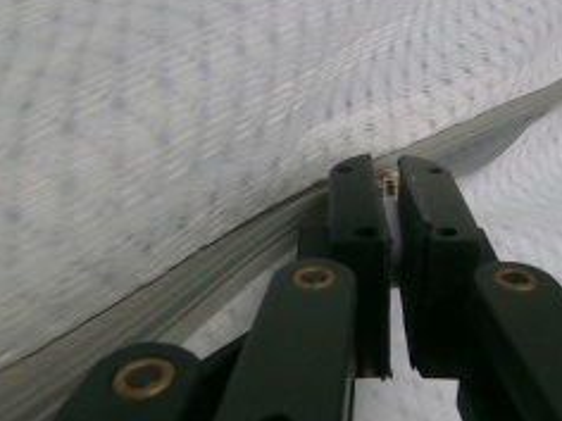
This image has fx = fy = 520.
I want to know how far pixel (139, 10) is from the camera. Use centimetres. About 11 cm.
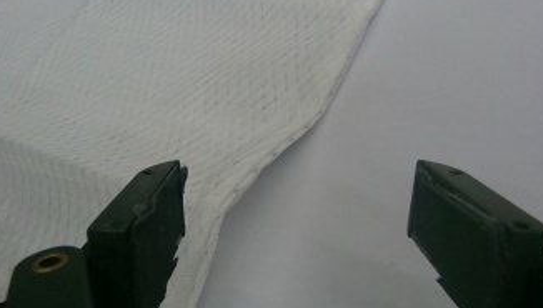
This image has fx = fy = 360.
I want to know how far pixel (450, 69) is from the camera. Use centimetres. About 20 cm.
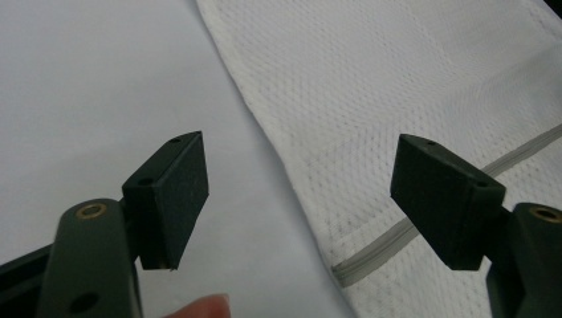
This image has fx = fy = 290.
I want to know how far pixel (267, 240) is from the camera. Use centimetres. About 16 cm.
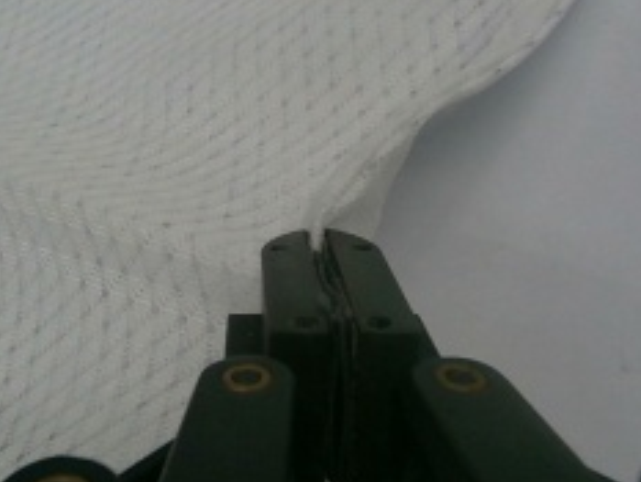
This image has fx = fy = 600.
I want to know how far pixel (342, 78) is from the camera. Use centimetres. About 16 cm.
